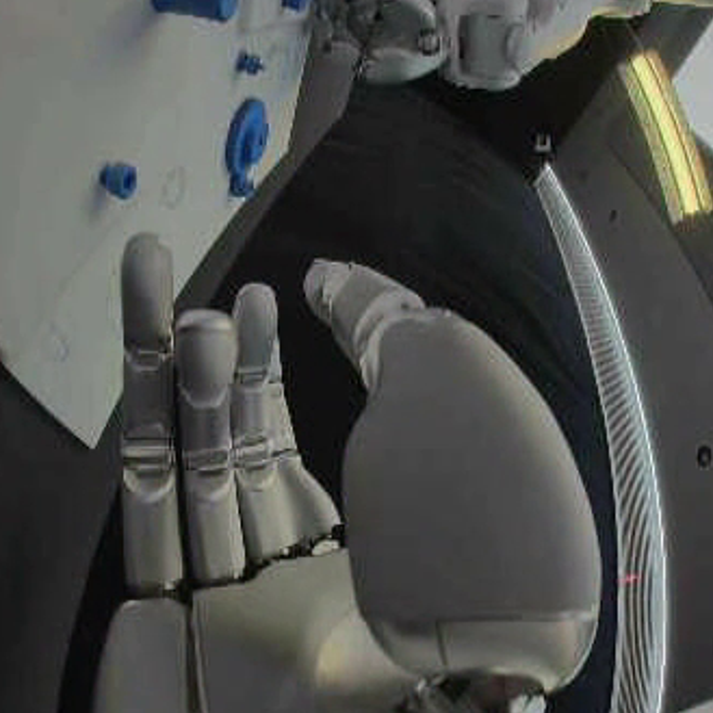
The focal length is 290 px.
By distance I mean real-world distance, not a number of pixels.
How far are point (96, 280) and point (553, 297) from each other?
2146 millimetres

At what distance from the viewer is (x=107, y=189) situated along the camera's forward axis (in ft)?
0.340

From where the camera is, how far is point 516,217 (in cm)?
185.1

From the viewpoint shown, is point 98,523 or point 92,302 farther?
point 98,523

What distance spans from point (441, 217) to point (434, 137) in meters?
0.730

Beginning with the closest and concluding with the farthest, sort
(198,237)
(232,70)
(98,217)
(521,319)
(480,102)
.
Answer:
(98,217)
(232,70)
(198,237)
(521,319)
(480,102)

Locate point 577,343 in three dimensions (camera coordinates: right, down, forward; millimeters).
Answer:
(1479, -92, 1640)

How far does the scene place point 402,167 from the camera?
143.8cm

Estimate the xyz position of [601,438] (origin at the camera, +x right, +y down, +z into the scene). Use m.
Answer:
(1.545, 0.383, 1.433)

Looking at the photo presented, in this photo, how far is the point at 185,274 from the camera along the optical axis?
8.87 inches

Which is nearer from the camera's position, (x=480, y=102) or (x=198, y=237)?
(x=198, y=237)

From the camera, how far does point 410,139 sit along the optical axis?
1.613m

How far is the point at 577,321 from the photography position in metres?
1.753

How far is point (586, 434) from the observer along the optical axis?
136.1cm

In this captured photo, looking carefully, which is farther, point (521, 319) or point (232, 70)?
point (521, 319)

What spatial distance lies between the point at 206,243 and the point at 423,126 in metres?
2.014

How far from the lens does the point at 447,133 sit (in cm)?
188.6

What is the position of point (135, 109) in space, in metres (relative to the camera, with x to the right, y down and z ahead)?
(-0.108, -0.102, 0.101)

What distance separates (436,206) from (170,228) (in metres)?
1.474

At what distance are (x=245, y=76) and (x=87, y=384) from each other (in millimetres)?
214

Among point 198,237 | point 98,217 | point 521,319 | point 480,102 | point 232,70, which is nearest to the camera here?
point 98,217

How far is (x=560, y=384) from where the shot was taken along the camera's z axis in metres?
1.377

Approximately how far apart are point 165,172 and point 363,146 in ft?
4.813
